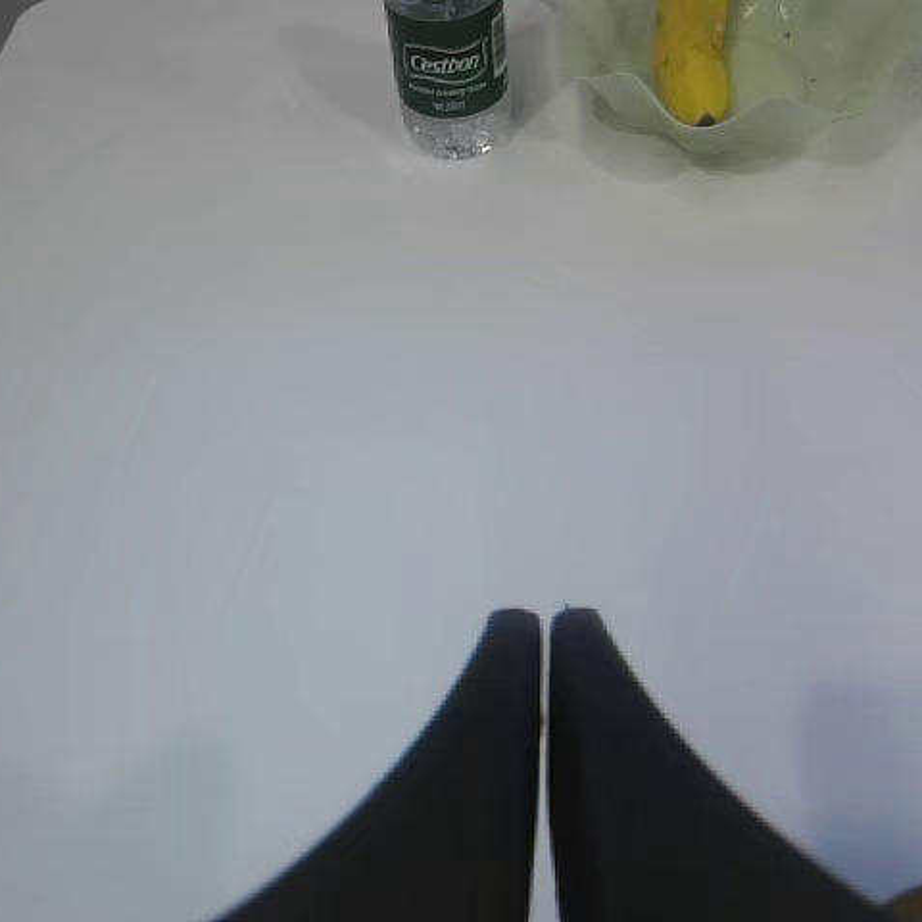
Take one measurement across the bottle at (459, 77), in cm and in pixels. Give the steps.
Actual size ≈ 5.8 cm
Endpoints: (396, 81), (507, 75)
Size in pixels = √((507 − 396)² + (81 − 75)²) = 111 px
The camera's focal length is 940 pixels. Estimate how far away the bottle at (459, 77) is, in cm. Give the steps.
Distance from the camera = focal length × actual size / size in pixels = 940 × 5.8 / 111 = 49.1 cm
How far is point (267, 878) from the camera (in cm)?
30.4
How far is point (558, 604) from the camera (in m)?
0.36
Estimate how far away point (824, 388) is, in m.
0.41
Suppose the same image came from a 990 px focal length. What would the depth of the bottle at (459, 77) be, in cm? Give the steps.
Distance from the camera = focal length × actual size / size in pixels = 990 × 5.8 / 111 = 51.7 cm
